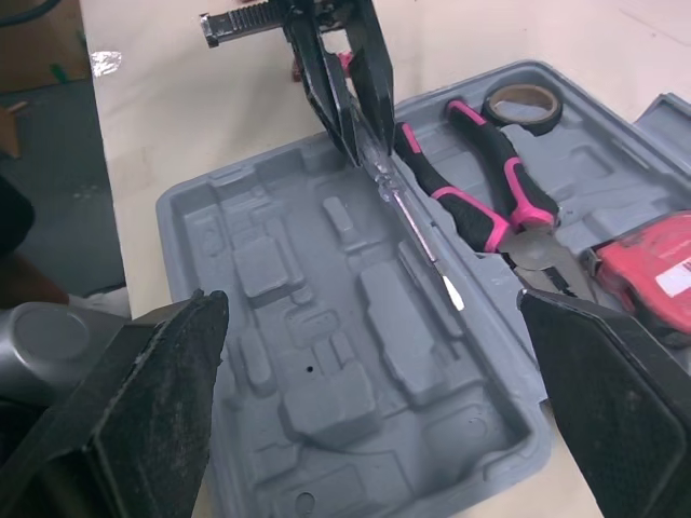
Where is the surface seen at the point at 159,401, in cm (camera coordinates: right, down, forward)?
(-2.8, 2.2, 6.4)

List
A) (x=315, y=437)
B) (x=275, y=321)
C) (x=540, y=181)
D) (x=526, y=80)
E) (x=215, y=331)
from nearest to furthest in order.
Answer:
(x=215, y=331)
(x=315, y=437)
(x=275, y=321)
(x=540, y=181)
(x=526, y=80)

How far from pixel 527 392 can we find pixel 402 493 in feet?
0.20

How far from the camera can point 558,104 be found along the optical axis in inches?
10.10

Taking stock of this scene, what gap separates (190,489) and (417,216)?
0.541ft

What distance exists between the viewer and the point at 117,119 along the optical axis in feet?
1.08

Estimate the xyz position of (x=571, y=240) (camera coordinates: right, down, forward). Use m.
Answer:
(0.111, -0.010, 0.206)

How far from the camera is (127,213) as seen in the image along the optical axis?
0.27 meters

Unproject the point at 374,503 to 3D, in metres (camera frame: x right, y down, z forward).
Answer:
(0.011, 0.089, 0.154)

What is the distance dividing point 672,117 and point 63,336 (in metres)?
0.44

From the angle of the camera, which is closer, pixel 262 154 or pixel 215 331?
pixel 215 331

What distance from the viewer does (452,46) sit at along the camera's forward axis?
0.33m

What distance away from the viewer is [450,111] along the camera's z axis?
0.26 metres

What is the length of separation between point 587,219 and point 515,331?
8.0 cm

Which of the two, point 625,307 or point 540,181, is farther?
point 540,181

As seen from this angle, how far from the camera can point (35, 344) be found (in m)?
0.31

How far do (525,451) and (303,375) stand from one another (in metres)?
0.09

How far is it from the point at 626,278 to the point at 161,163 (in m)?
0.28

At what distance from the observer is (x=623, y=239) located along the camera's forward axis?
0.638 ft

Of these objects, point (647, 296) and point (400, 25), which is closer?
point (647, 296)

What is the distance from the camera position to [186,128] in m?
0.31

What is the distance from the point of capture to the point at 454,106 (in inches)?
10.09

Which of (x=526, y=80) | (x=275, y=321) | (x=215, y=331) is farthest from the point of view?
(x=526, y=80)
